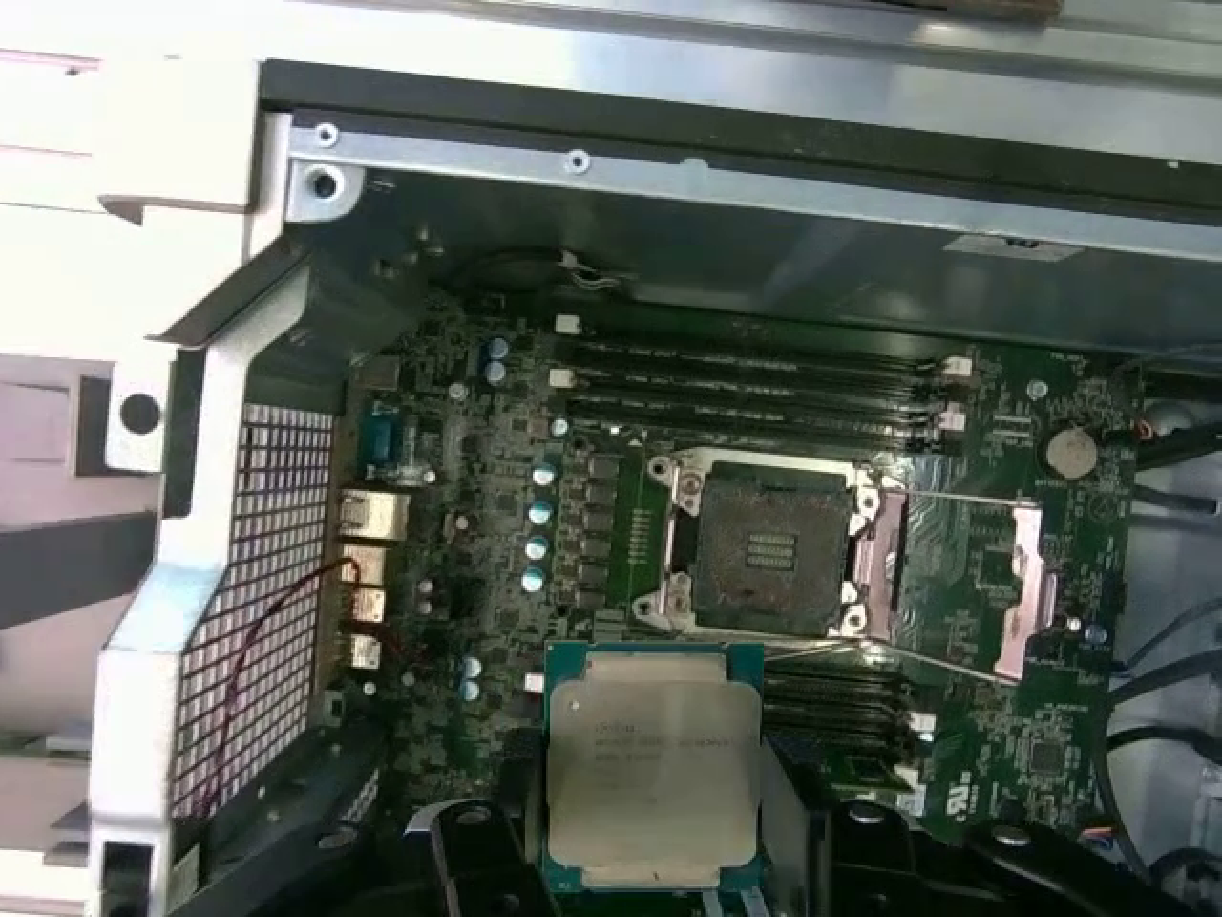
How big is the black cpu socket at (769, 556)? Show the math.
Physical size ≈ 6.4 cm
Endpoints: (761, 630), (780, 469)
Size in pixels = √((780 − 761)² + (630 − 469)²) = 162 px
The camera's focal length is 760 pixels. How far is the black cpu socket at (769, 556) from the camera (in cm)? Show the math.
Distance from the camera = focal length × physical size ÷ size in pixels = 760 × 6.4 ÷ 162 = 30.0 cm
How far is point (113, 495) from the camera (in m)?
0.311
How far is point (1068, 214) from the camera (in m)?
0.150
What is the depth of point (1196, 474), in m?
0.317
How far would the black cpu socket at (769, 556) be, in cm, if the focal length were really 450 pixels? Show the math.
Distance from the camera = focal length × physical size ÷ size in pixels = 450 × 6.4 ÷ 162 = 17.8 cm
